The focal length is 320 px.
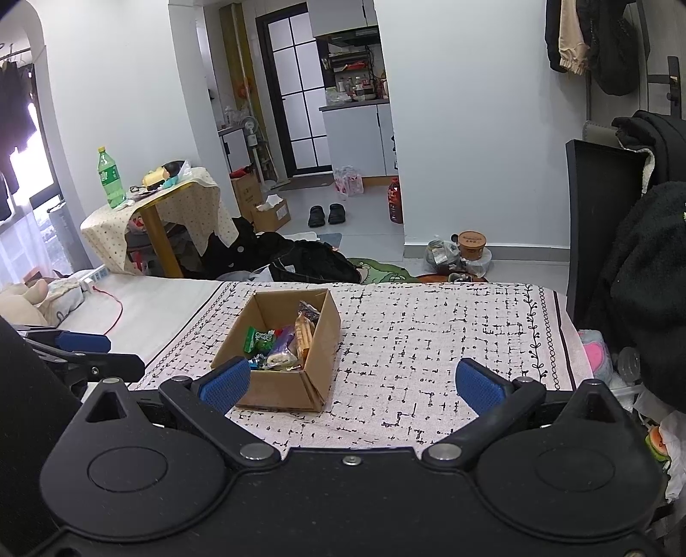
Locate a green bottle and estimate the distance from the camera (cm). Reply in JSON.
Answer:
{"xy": [109, 178], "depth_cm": 87.1}

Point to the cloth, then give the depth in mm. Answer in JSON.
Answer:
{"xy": [429, 343], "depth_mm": 523}

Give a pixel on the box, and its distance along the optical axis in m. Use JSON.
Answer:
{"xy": [283, 390], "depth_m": 0.416}

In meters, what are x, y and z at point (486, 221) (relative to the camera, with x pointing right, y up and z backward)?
(0.652, 0.295, -1.441)

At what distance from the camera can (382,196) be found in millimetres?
2427

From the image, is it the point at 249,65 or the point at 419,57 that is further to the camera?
the point at 249,65

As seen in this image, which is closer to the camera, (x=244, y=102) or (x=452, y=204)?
(x=452, y=204)

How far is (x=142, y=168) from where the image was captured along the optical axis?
161.1 cm

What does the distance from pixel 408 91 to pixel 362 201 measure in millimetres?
1243

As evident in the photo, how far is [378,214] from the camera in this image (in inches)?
85.02

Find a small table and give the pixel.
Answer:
(172, 202)

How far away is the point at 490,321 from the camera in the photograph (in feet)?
1.730

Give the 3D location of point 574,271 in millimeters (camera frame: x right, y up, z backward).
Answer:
(357, 18, -425)

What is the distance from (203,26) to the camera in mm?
2147

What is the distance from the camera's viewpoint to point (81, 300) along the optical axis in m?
0.874

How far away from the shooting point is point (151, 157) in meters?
1.606

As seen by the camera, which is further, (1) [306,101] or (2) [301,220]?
(1) [306,101]

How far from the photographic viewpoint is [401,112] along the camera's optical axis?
49.90 inches

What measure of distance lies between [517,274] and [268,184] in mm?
2675

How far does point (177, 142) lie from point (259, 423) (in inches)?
70.15

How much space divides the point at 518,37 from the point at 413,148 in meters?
0.730
